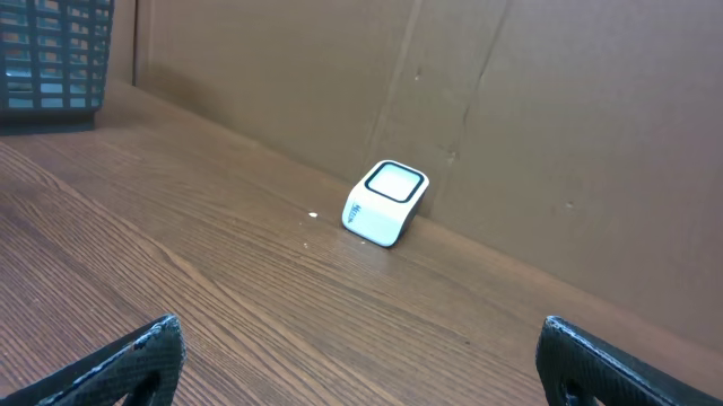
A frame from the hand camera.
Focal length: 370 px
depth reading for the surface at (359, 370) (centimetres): 32.1
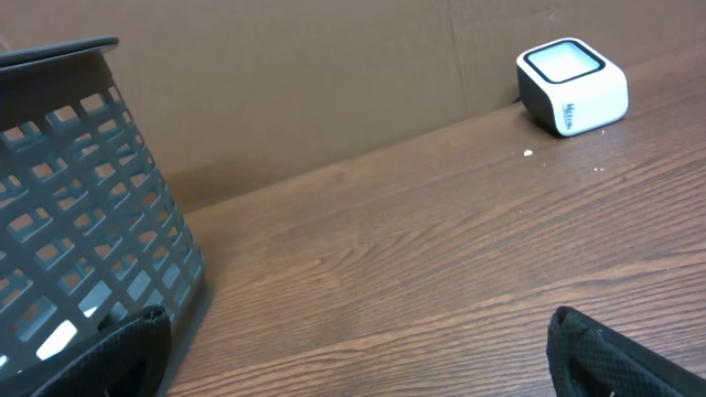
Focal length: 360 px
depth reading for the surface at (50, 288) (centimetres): 21.9
